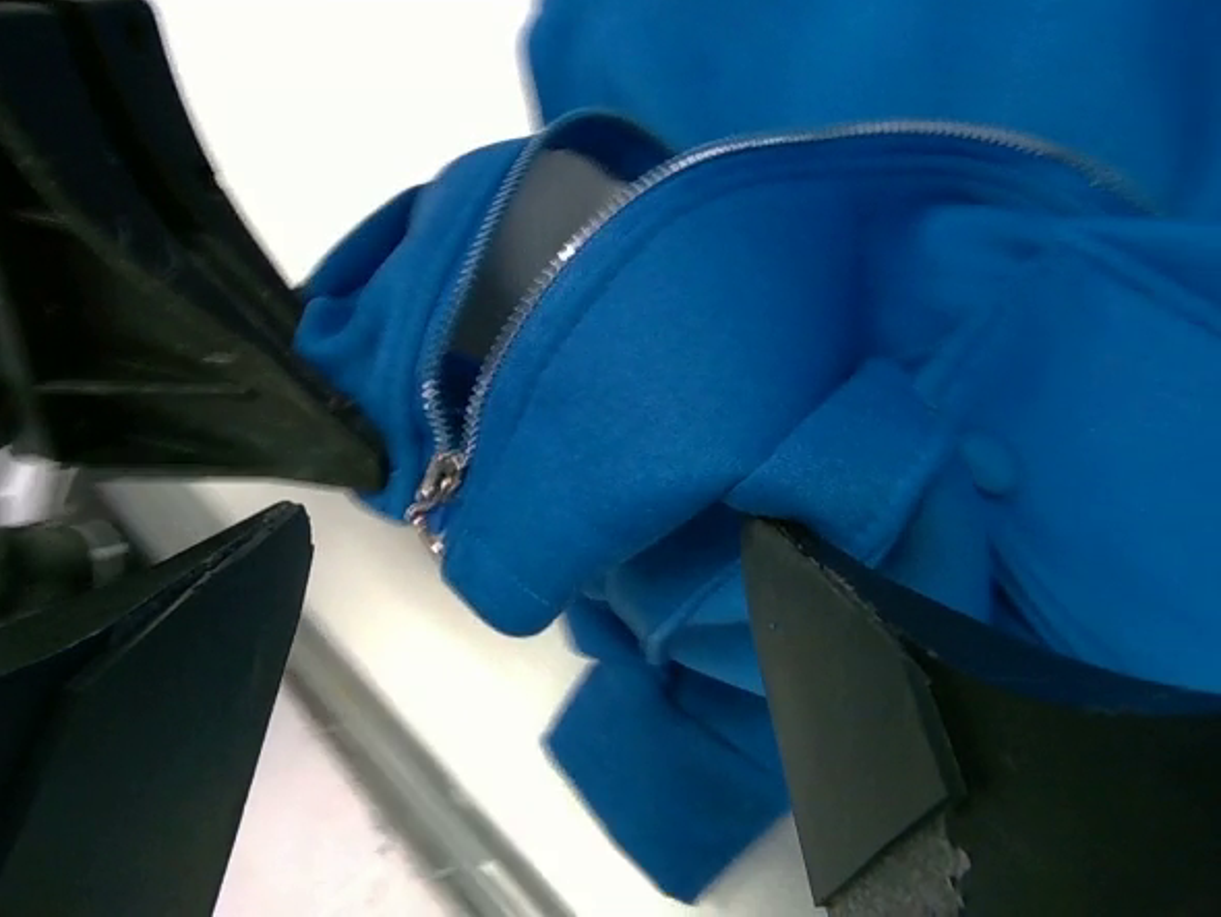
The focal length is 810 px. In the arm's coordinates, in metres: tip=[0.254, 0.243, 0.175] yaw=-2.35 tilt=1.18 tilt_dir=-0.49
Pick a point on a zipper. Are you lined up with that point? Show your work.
Zipper: at (450, 460)
Going straight down, the gripper lands at: (567, 528)
Error right in the picture ≈ -0.027 m
Error up in the picture ≈ 0.016 m
Picture right, in the arm's axes = (cos(yaw), sin(yaw)) = (cos(-2.35), sin(-2.35)) = (-0.703, -0.711)
Picture up, in the arm's axes = (-sin(yaw), cos(yaw)) = (0.711, -0.703)
Move = error right * picture right + error up * picture up = -0.027 * (-0.703, -0.711) + 0.016 * (0.711, -0.703) = (0.030, 0.008) m
Target = tip + move = (0.254, 0.243) + (0.030, 0.008) = (0.284, 0.251) m
Distance to move = sqrt(0.030^2 + 0.008^2) = 0.031 m
Lined up (within 0.02 m)? 0.031 >= 0.02, so no
